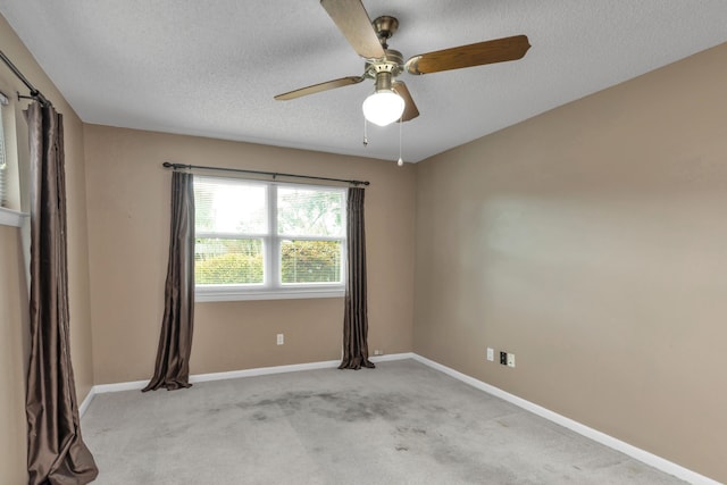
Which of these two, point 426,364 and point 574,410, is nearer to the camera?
point 574,410

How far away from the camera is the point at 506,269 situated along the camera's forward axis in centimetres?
348

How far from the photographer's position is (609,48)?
2115mm

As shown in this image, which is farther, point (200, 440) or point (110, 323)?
point (110, 323)

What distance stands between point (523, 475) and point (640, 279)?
1456mm

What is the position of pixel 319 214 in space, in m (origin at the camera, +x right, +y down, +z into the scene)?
(-0.52, -0.34, 4.42)

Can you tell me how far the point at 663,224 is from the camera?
2.35m

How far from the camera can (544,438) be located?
2684 millimetres

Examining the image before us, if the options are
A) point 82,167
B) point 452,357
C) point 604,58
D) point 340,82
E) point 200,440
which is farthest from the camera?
point 452,357

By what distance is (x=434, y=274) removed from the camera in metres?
4.46

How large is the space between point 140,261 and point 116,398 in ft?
4.08

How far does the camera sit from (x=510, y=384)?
3.37 meters

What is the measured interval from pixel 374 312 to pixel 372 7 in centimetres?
352

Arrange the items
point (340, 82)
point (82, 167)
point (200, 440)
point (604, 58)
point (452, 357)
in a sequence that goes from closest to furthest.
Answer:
point (340, 82) < point (604, 58) < point (200, 440) < point (82, 167) < point (452, 357)

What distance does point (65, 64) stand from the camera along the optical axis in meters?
2.31

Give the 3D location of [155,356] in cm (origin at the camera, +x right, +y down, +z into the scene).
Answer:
(-205, 111, 366)

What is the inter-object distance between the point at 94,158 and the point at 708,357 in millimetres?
4850

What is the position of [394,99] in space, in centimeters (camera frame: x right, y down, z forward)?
(14, -64, 167)

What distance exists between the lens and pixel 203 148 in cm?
383

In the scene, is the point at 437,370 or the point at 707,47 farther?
the point at 437,370

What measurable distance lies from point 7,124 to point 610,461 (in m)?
4.02

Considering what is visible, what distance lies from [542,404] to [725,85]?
8.16 feet

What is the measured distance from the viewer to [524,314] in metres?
3.28
